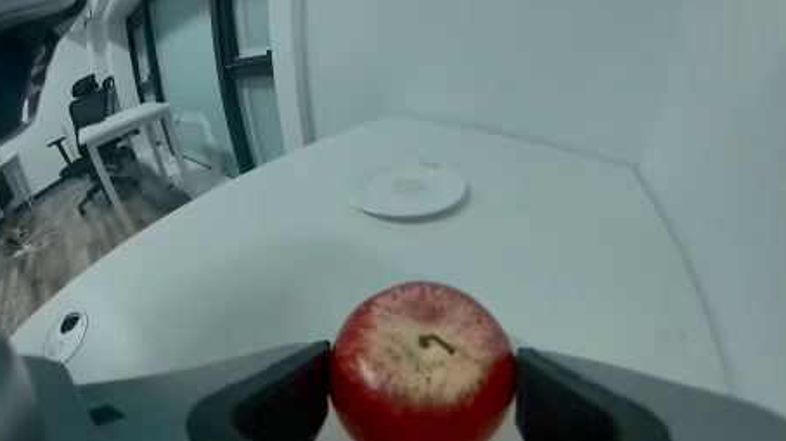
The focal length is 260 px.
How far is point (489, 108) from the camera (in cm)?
55.3
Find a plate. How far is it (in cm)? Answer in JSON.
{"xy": [421, 189], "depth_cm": 32.2}
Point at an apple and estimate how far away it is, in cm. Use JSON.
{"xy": [421, 360], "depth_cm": 7.0}
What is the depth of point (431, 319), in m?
0.081
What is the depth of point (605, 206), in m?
0.322
